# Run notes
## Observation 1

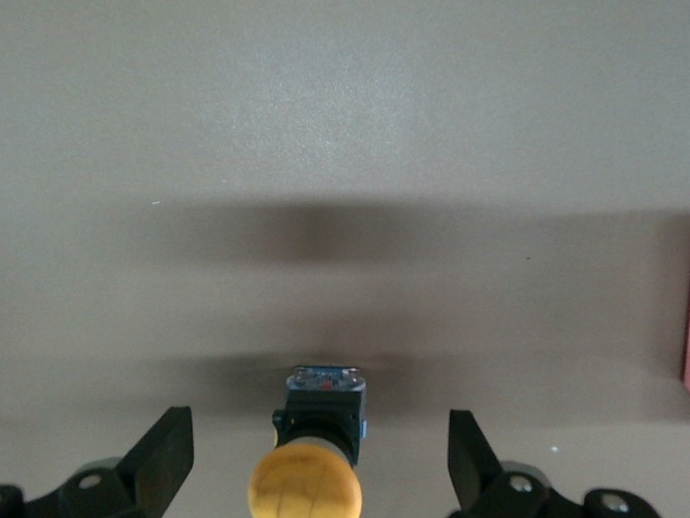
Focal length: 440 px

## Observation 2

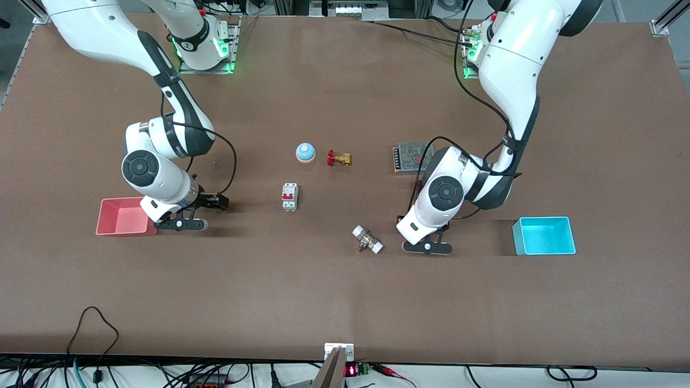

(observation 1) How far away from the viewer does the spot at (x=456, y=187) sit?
20.2 centimeters

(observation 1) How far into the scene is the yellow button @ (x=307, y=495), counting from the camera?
14.0 centimeters

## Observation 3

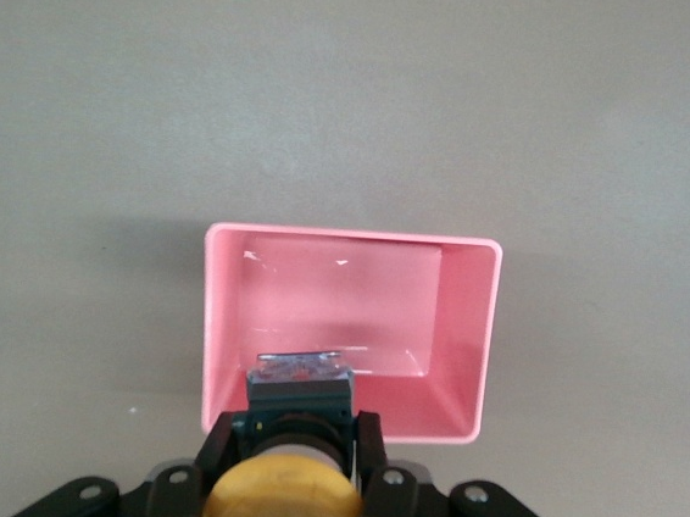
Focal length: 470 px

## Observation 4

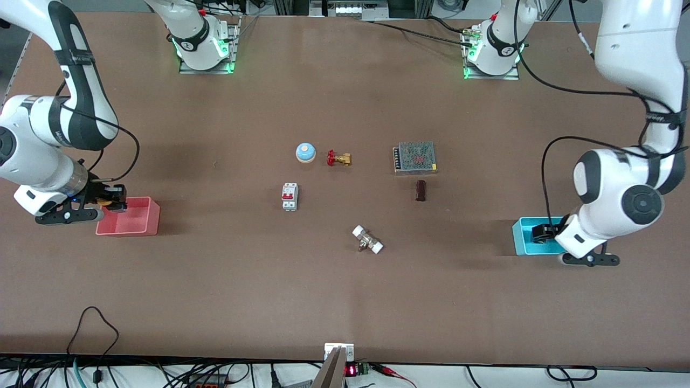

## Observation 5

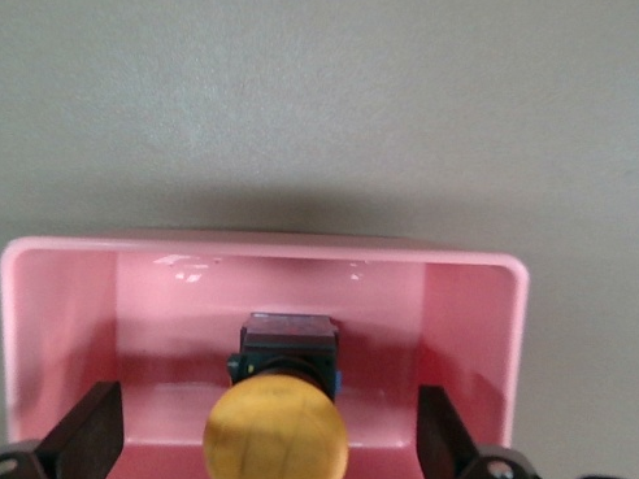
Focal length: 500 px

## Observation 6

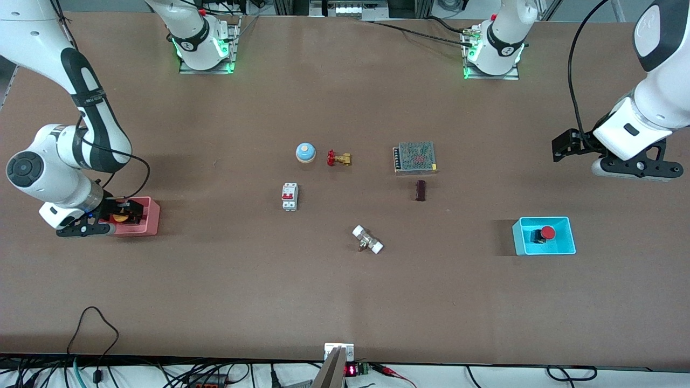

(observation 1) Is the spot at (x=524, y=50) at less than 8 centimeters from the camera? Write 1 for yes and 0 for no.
0

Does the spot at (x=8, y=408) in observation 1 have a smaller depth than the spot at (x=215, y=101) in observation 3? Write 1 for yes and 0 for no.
1

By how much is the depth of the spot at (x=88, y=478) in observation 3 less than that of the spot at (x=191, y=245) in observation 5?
3.4 centimeters

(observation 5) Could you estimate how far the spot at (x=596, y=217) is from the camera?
21.9 centimeters

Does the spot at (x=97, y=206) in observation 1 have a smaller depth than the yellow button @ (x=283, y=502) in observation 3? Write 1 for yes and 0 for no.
0

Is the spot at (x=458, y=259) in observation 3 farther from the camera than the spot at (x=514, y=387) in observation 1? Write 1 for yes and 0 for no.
1

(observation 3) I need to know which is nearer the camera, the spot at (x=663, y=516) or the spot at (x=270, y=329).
the spot at (x=270, y=329)

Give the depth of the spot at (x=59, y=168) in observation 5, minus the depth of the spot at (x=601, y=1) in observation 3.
-10.1 centimeters

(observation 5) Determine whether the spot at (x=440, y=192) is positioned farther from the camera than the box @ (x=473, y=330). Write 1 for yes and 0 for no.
1

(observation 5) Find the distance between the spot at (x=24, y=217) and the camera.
19.7 centimeters

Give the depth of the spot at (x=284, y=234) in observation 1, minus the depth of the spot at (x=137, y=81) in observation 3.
-6.6 centimeters

